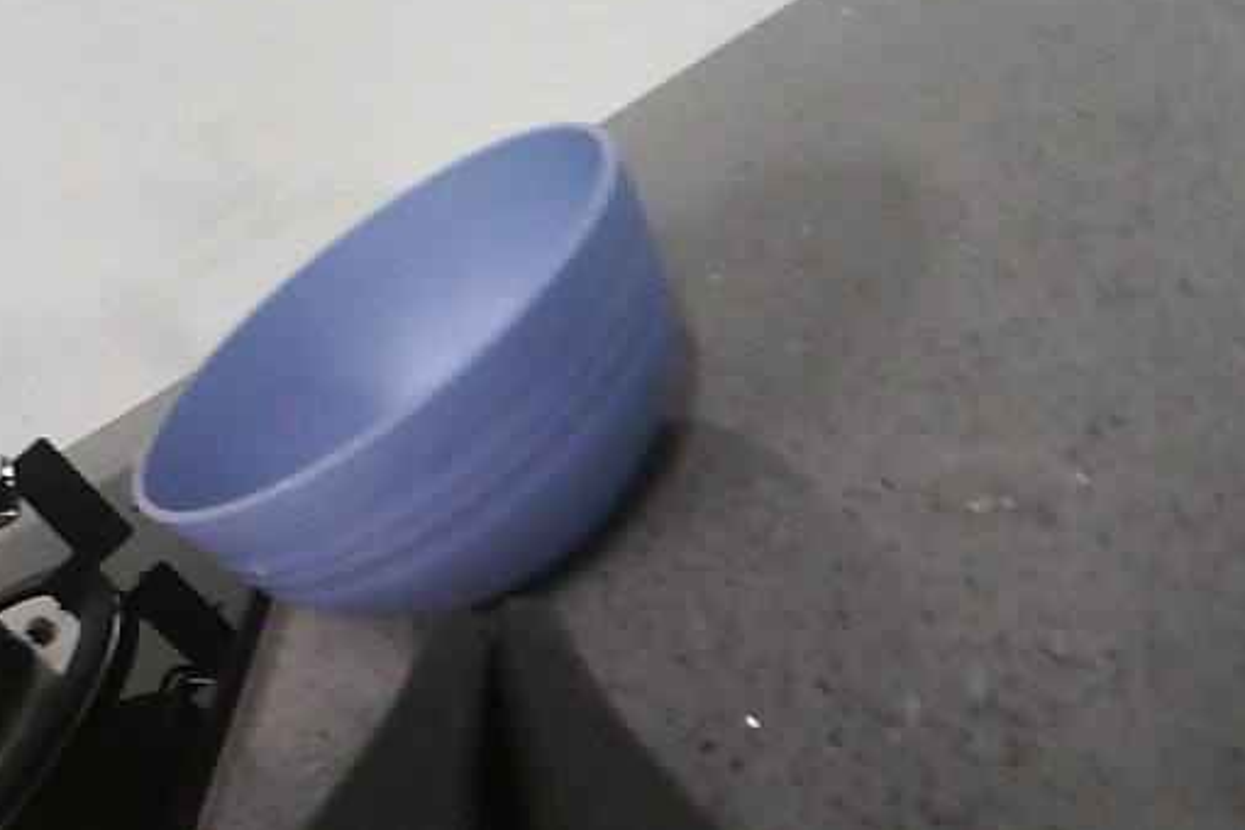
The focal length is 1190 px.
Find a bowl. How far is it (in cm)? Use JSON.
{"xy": [428, 418], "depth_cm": 23.0}
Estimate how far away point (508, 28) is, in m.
0.55
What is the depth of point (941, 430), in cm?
25.1
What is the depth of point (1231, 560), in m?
0.19
